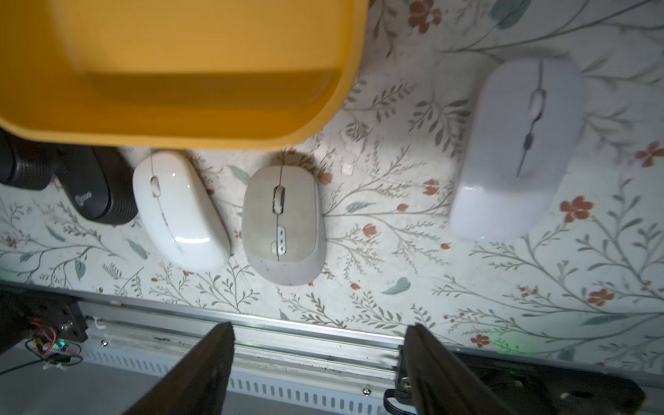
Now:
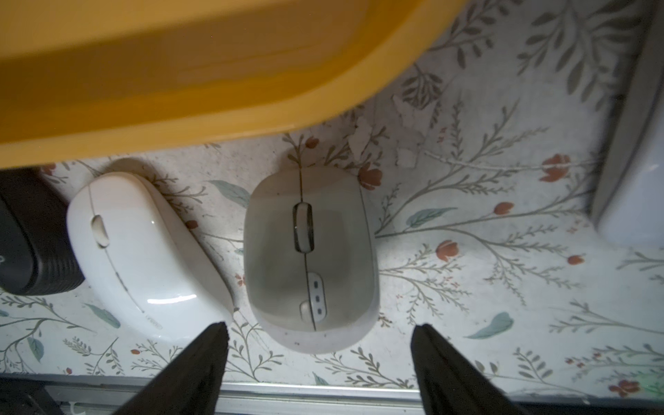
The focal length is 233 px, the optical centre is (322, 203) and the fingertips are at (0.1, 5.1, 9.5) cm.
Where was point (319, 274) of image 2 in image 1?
[284, 227]
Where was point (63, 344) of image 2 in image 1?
[101, 268]
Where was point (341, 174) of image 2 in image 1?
[306, 172]
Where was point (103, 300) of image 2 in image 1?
[148, 231]
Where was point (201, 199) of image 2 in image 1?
[219, 176]
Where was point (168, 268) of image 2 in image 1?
[195, 217]
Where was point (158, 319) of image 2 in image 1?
[183, 247]
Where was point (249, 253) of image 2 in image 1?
[245, 211]
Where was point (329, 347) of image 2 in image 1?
[287, 277]
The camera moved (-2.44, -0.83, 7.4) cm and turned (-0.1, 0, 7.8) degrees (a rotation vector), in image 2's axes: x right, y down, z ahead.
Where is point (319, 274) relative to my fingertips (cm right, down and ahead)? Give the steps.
Match in image 1: (284, 227)
Lens distortion: small
Corrected for the turn = (284, 227) rotated by (0.1, 0, -7.8) degrees = (288, 232)
Parallax in y = 232 − 274 = -42 px
Pixels from centre = 232 − 203 = 29 px
Depth = (focal length × move down − pixels from centre × move ahead) / parallax = (233 × (-0.83) − 29 × 7.4) / (-42) = (-193.39 − 214.6) / (-42) = -407.99 / (-42) = 9.7 cm
Right of the camera ≈ -0.1 cm
Down from the camera ≈ 2.8 cm
From the fingertips = (right, down, depth) − fingertips = (-0.1, 2.8, 9.7) − (0.1, 5.1, 9.5) = (-0.2, -2.3, 0.2) cm
Would closing now pinch that exact spot? no
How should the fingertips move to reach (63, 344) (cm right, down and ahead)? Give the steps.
Match in image 1: (101, 268)
Lens distortion: small
Corrected for the turn = (101, 268) rotated by (0.1, 0, -7.8) degrees = (112, 297)
Parallax in x = 112 − 63 = 49 px
Pixels from centre = 112 − 322 = -210 px
Depth = (focal length × move right − pixels from centre × move ahead) / parallax = (233 × (-2.44) − (-210) × 7.4) / 49 = (-568.52 − (-1554)) / 49 = 985.48 / 49 = 20.1 cm
Right of the camera ≈ -22.4 cm
Down from the camera ≈ 11.5 cm
From the fingertips = (right, down, depth) − fingertips = (-22.4, 11.5, 20.1) − (0.1, 5.1, 9.5) = (-22.5, 6.4, 10.6) cm
Would closing now pinch that exact spot? no
